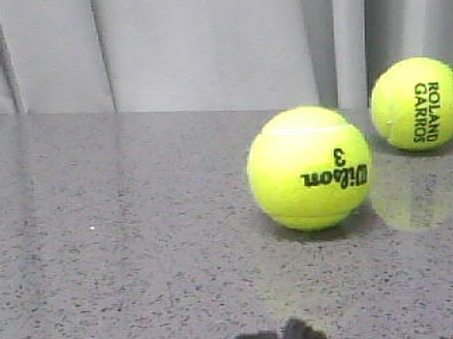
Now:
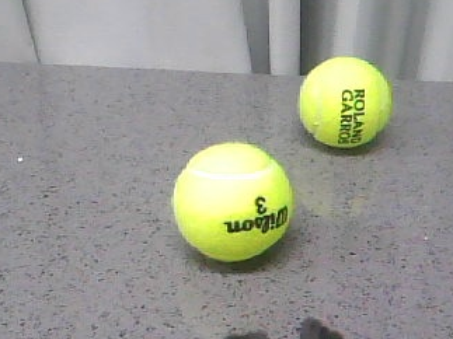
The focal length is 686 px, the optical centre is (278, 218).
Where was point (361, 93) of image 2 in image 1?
[435, 85]
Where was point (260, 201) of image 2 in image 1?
[338, 152]
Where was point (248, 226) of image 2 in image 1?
[327, 179]
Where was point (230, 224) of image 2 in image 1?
[308, 177]
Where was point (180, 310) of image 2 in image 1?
[257, 271]
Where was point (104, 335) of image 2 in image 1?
[178, 291]
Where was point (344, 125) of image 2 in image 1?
[419, 119]
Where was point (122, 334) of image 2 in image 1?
[197, 290]
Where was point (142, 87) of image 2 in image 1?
[213, 122]
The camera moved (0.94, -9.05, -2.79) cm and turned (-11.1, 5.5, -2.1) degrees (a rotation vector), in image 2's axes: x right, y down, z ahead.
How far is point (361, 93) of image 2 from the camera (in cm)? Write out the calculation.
In image 1: (435, 85)
Lens distortion: small
Corrected for the turn = (435, 85) rotated by (11.1, -5.5, 2.1) degrees = (381, -51)
Parallax in y = -51 − 93 = -144 px
Pixels from centre = -51 − 218 = -269 px
Depth = (focal length × move down − pixels from centre × move ahead) / parallax = (686 × (-9.05) − (-269) × (-2.79)) / (-144) = (-6208.3 − 750.51) / (-144) = -6958.81 / (-144) = 48.3 cm
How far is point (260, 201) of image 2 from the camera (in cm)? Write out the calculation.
In image 1: (338, 152)
Lens distortion: small
Corrected for the turn = (338, 152) rotated by (11.1, -5.5, 2.1) degrees = (278, 15)
Parallax in y = 15 − 201 = -186 px
Pixels from centre = 15 − 218 = -203 px
Depth = (focal length × move down − pixels from centre × move ahead) / parallax = (686 × (-9.05) − (-203) × (-2.79)) / (-186) = (-6208.3 − 566.37) / (-186) = -6774.67 / (-186) = 36.4 cm
